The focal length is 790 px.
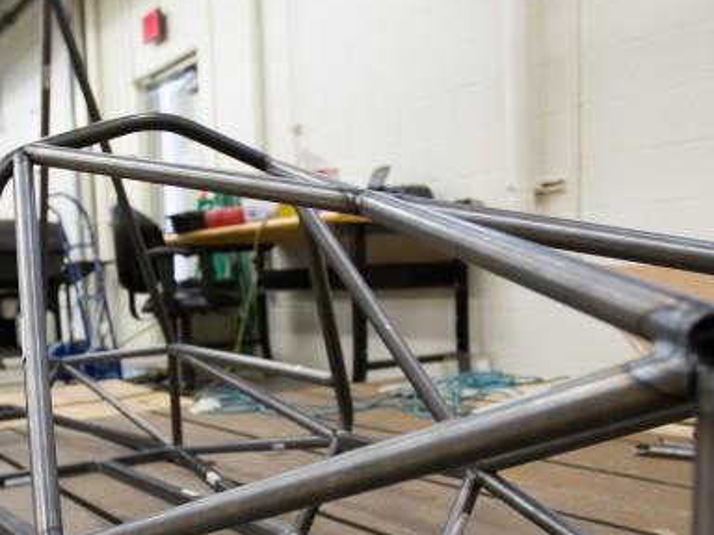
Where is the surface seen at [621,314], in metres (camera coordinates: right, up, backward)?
(0.10, -0.02, -0.31)

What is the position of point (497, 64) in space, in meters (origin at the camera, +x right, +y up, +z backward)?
(0.51, 0.72, -3.15)

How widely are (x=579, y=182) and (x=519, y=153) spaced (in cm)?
23

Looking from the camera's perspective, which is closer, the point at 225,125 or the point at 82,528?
the point at 82,528

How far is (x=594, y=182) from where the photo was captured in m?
2.85

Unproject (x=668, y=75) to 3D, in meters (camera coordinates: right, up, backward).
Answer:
(0.96, 0.57, -2.66)

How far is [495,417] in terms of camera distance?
1.12ft

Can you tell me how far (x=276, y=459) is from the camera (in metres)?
1.81

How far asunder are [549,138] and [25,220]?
2452 millimetres

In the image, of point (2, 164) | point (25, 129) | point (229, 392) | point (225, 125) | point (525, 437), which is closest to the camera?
point (525, 437)

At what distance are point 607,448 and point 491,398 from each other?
78 centimetres

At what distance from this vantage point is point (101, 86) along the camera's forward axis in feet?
19.7

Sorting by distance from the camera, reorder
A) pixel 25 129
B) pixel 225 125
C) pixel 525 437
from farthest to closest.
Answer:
pixel 25 129
pixel 225 125
pixel 525 437

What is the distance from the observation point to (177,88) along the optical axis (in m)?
5.45

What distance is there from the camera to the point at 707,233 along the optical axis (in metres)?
2.56

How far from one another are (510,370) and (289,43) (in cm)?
210

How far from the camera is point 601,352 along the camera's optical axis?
2.79m

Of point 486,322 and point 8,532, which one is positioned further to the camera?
point 486,322

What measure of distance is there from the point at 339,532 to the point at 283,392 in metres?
2.07

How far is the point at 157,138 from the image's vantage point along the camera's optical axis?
575 cm

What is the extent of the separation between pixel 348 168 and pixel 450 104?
2.24ft

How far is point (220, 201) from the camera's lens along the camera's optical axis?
4.35 meters

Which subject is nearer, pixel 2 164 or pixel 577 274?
pixel 577 274
